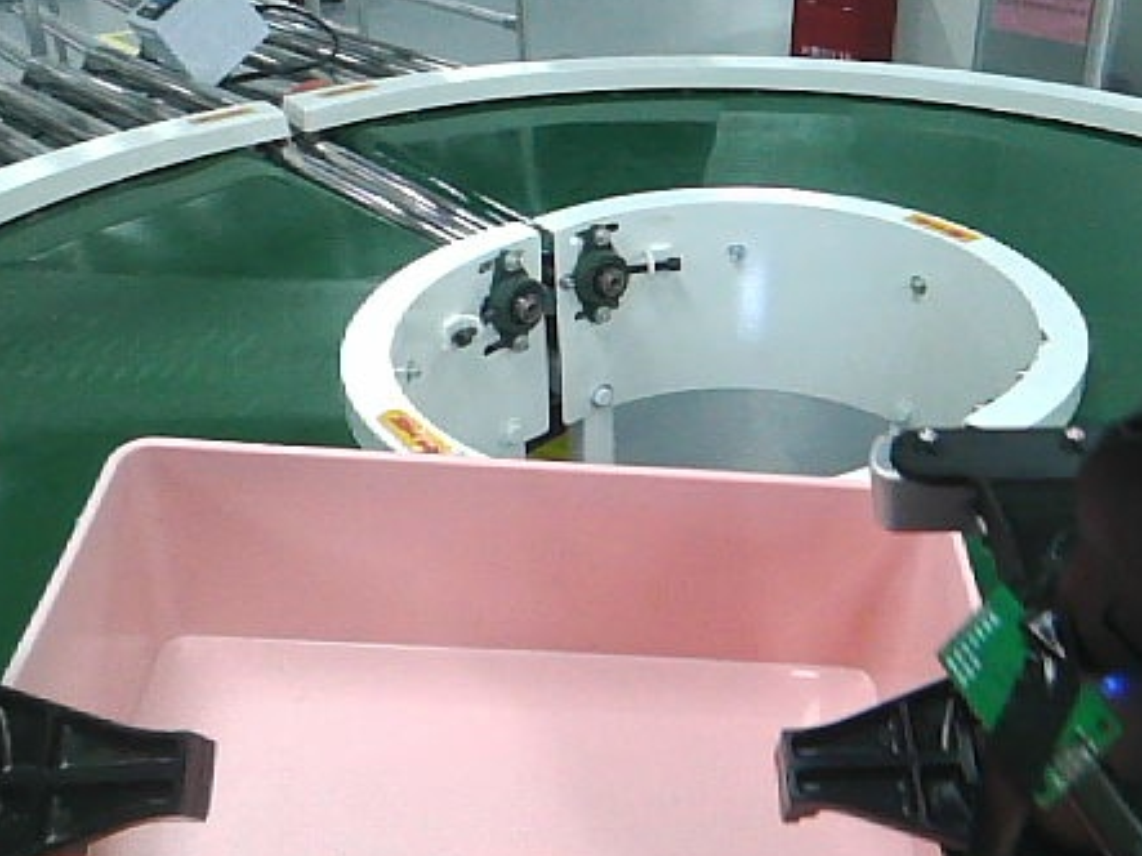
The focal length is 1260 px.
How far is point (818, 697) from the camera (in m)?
0.54
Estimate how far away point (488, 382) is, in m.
1.26
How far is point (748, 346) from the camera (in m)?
1.41
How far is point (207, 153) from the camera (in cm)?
156.3
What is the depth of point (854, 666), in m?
0.55
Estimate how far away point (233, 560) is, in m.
0.51
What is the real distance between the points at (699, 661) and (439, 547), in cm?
12.5
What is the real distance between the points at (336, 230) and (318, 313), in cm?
23.3
